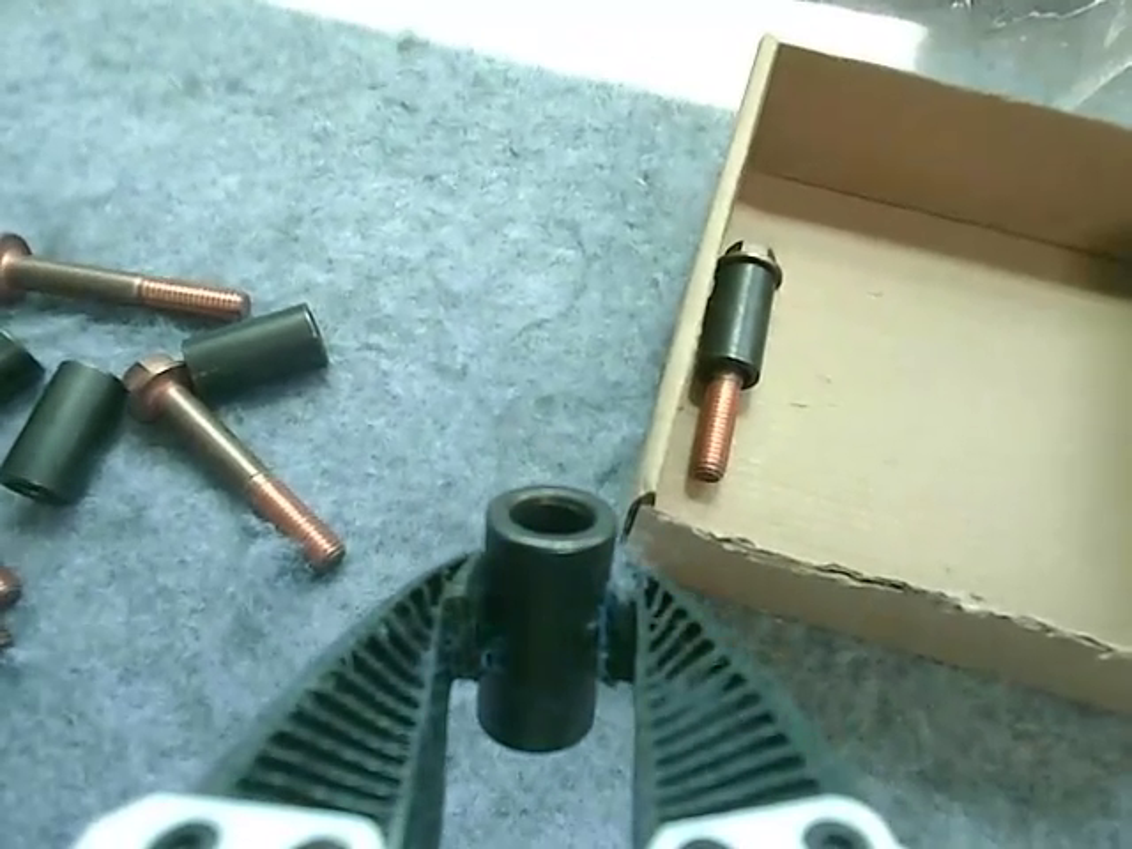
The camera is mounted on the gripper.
Sorting detections by x ascending, would the bolt seen at <154, 381> come before or after an object sitting exactly at the image centre?
(1) after (2) before
Answer:
2
Does moving the bolt seen at <154, 381> a short way to the left in the image take it farther from the black cylindrical metal sleeve seen at <540, 579>?
(1) no (2) yes
Answer:
2
If one sentence says the shallow brown cardboard box seen at <925, 490> is not left of centre and another says the shallow brown cardboard box seen at <925, 490> is not right of centre, which sentence is wrong, the first or the second?
(1) the first (2) the second
Answer:
2
